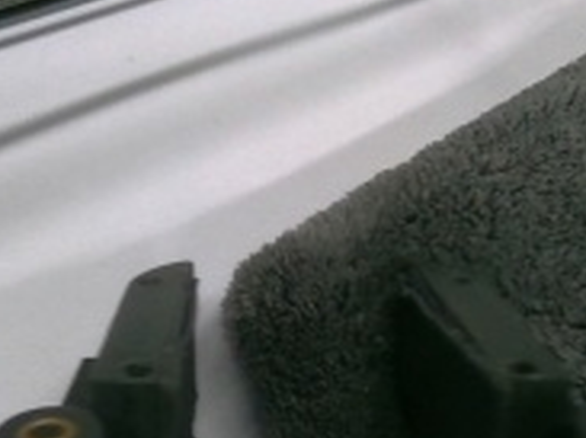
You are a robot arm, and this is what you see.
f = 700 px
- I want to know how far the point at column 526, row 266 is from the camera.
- 10.6 centimetres
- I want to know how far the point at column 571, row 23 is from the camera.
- 18.4 centimetres
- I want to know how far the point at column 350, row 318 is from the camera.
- 9.6 centimetres
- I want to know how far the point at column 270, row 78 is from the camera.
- 14.6 centimetres
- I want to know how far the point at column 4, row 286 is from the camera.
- 10.9 centimetres
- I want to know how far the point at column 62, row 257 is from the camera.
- 11.4 centimetres
